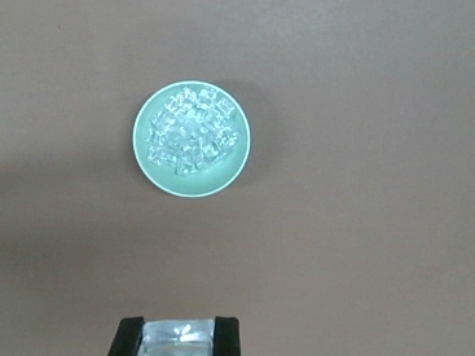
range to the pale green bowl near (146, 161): 59.5 centimeters
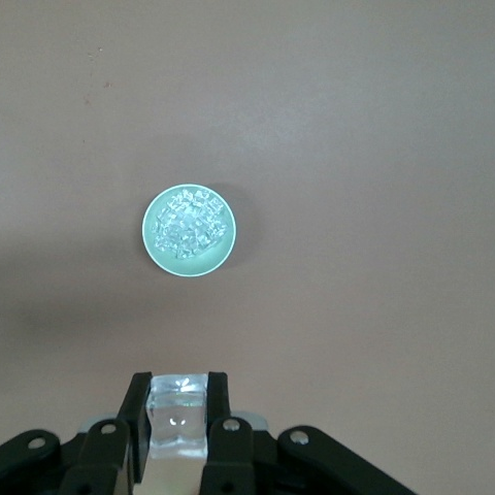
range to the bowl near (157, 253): 59.5 centimeters
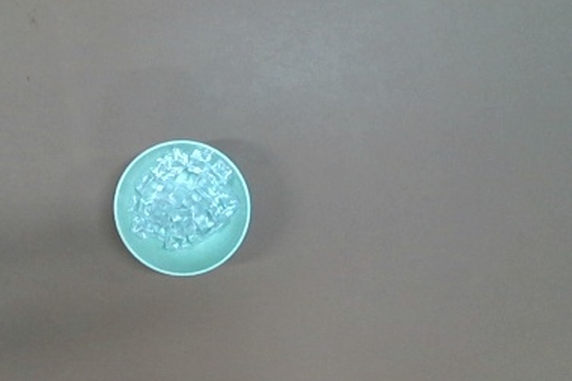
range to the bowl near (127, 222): 59.3 centimeters
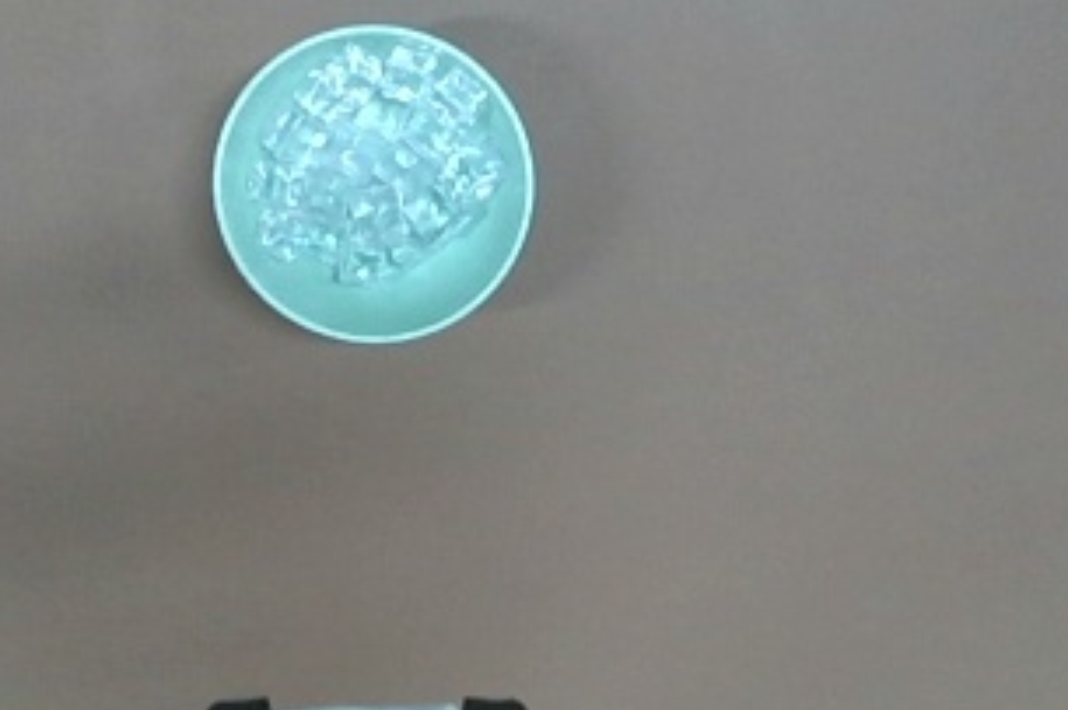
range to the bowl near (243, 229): 58.7 centimeters
